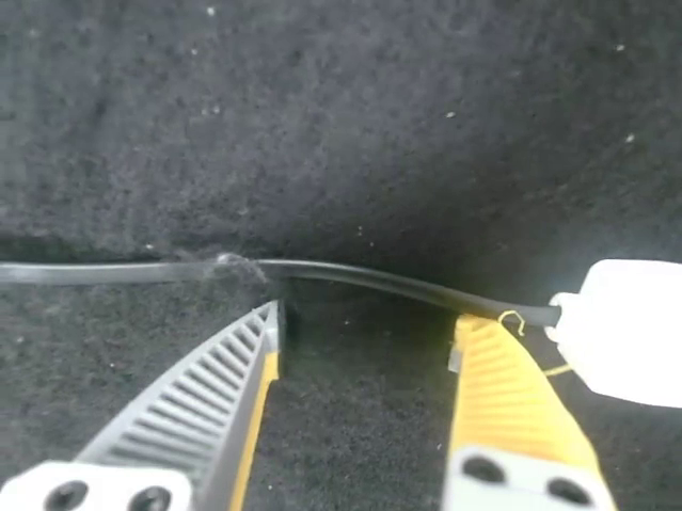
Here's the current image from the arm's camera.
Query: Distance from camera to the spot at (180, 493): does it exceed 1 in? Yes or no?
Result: Yes.
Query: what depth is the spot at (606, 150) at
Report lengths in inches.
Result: ~4.1 in.
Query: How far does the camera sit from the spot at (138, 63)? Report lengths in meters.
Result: ~0.091 m.
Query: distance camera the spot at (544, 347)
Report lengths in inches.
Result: ~5.0 in.
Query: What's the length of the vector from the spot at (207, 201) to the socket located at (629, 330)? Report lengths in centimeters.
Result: ~9.6 cm.
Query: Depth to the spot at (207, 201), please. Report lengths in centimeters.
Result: ~10.3 cm.
